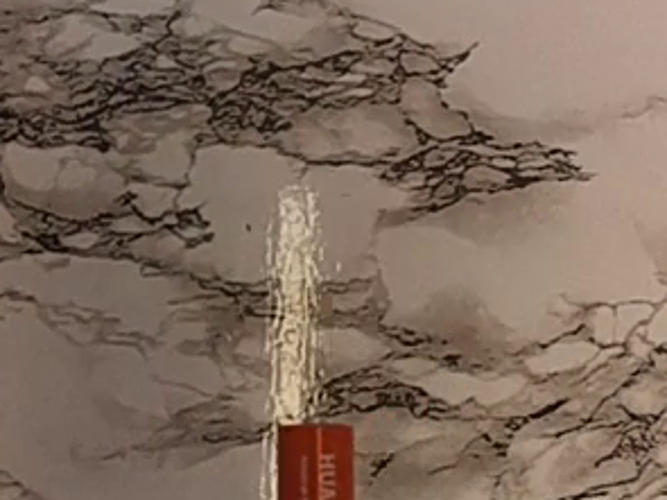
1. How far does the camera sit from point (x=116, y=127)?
8.7 in or so.
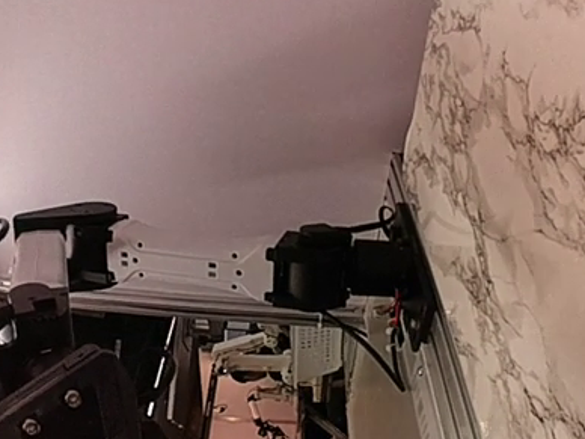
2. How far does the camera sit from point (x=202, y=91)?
26.7 in or so.
